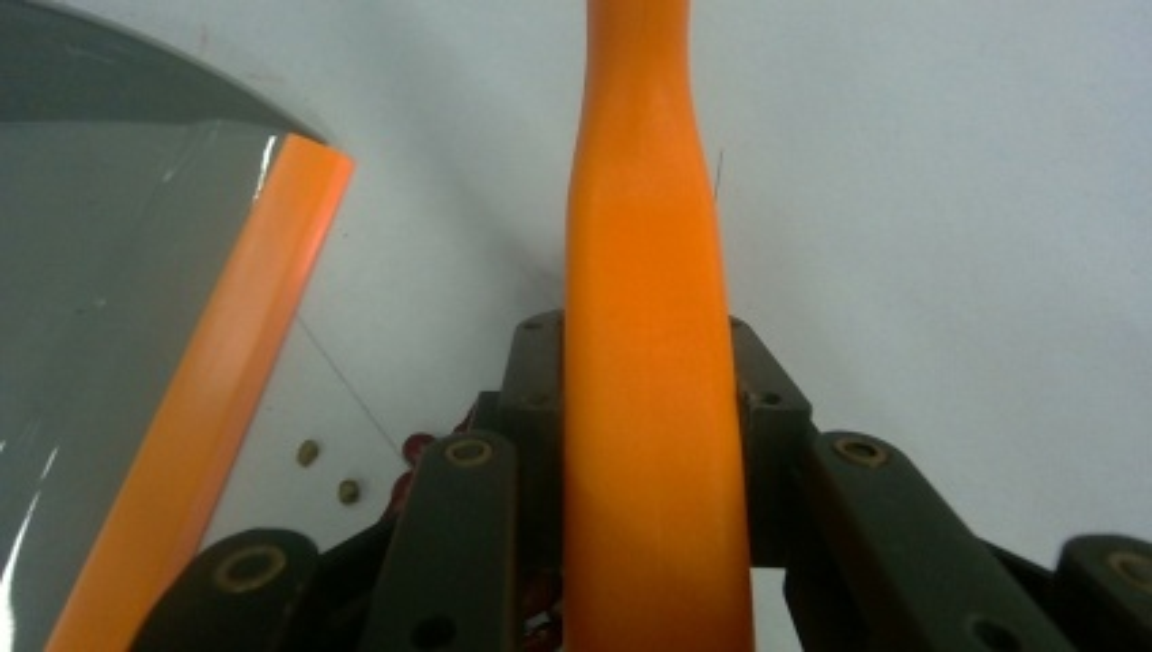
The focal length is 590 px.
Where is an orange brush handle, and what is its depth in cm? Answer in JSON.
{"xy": [658, 596], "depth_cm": 6.8}
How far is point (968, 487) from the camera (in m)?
0.144
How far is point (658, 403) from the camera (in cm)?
7.6
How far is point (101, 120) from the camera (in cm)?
15.3
